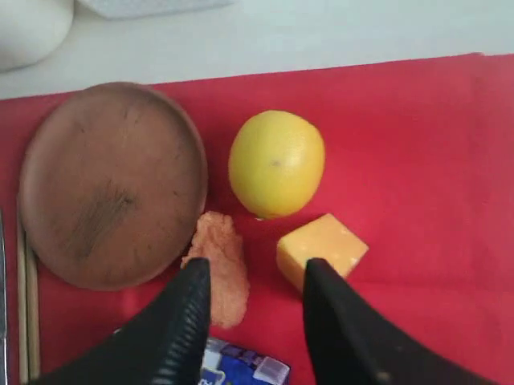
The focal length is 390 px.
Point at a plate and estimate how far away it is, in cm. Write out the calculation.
Pixel: (108, 184)
Opposite edges: (107, 290), (119, 82)
Apparent size = √((119 − 107)² + (290 − 82)²) = 208 px
True size ≈ 14.8 cm
Depth = focal length × true size / apparent size = 390 × 14.8 / 208 = 27.8 cm
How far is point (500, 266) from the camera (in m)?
0.223
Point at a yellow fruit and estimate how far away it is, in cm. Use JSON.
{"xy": [278, 164], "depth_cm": 21.1}
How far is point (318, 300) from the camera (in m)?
0.093
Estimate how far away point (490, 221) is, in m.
0.227
